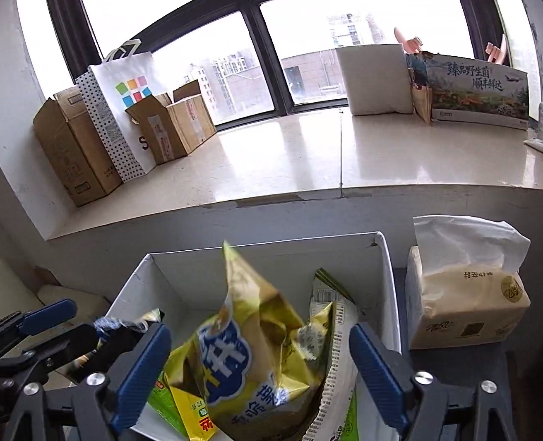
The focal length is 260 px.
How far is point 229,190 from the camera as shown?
1.245ft

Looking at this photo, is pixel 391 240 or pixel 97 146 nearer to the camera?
pixel 391 240

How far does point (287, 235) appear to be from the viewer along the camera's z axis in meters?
0.352

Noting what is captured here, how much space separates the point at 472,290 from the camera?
18.1 centimetres

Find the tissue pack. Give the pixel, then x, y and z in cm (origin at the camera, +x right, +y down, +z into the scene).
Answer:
[465,298], at (18.3, 6.4, 17.9)

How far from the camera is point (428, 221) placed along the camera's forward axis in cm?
20.6

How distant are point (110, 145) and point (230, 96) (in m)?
0.435

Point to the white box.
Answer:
(262, 261)

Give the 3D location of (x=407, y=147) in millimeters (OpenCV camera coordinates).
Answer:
(216, -123, 355)

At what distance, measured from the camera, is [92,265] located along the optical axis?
1.917 feet

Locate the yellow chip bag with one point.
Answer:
[258, 356]

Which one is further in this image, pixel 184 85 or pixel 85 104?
pixel 184 85

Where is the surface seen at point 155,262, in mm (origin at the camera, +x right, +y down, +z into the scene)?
(-157, 54, 317)

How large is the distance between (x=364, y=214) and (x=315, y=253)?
9.7 cm

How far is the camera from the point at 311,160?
1.283 ft

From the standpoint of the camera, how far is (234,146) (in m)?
0.601

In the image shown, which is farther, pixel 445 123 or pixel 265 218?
pixel 445 123

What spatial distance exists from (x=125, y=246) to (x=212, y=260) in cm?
30.7

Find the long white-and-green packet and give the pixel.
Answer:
(335, 360)

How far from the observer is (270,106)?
81.7 centimetres

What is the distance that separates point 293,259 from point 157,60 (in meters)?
0.924
